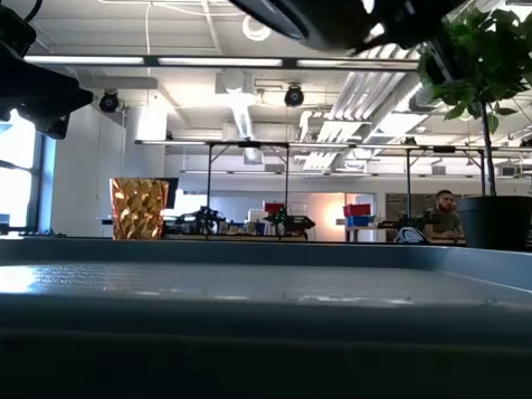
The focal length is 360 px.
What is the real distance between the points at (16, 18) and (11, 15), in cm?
0.6
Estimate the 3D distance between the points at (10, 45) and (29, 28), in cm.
2.8
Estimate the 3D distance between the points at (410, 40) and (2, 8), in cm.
41.7
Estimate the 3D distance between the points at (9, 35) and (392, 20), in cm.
41.9
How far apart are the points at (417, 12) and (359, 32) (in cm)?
5.4
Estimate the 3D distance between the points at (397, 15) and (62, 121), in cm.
42.3
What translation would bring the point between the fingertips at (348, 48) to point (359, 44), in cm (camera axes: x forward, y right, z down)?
-0.7, 0.9, -0.1
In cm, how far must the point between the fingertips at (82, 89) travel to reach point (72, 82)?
1.6
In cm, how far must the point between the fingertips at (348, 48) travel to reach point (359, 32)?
1.8
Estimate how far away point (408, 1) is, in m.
0.36
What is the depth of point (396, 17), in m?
0.42
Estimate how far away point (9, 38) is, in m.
0.38
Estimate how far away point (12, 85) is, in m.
0.34
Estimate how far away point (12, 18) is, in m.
0.38
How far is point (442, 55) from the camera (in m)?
0.38
